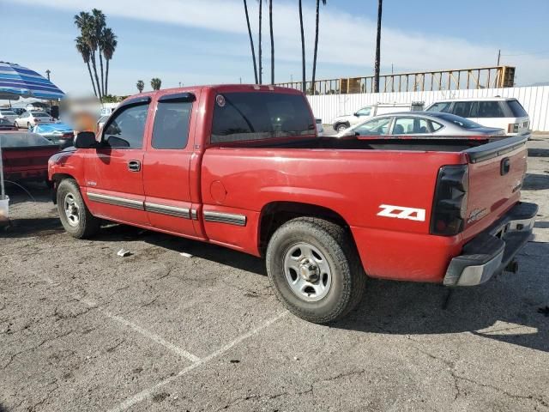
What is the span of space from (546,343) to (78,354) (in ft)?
10.8

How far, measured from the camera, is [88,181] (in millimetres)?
5289

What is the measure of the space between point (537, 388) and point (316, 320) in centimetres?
148

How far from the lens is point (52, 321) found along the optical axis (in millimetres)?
3520

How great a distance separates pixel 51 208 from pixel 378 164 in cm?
714

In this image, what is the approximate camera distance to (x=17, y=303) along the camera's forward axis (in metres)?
3.87

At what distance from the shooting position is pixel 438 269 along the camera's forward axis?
2732mm

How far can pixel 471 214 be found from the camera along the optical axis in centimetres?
277

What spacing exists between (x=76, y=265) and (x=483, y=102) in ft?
39.7

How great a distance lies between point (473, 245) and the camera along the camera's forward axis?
281cm

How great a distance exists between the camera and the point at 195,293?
4008 millimetres

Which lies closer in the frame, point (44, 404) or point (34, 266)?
point (44, 404)

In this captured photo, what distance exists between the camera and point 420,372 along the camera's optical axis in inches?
108

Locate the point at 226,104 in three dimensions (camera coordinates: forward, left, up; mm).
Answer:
(4133, 468, 981)

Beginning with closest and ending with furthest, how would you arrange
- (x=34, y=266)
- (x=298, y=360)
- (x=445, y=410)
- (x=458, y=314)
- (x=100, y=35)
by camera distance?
(x=445, y=410) < (x=298, y=360) < (x=458, y=314) < (x=34, y=266) < (x=100, y=35)

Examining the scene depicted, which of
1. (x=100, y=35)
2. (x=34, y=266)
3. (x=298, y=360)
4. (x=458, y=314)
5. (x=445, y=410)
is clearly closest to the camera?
(x=445, y=410)

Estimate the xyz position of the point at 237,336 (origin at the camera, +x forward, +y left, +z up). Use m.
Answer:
(3.23, 0.28, -0.98)

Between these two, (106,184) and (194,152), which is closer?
(194,152)

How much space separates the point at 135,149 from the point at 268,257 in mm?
2060

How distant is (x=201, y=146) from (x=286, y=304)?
5.26 feet

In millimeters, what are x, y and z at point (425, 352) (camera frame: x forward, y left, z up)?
(2959, -1041, -1011)

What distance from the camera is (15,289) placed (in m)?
4.18

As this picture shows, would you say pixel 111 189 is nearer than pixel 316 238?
No
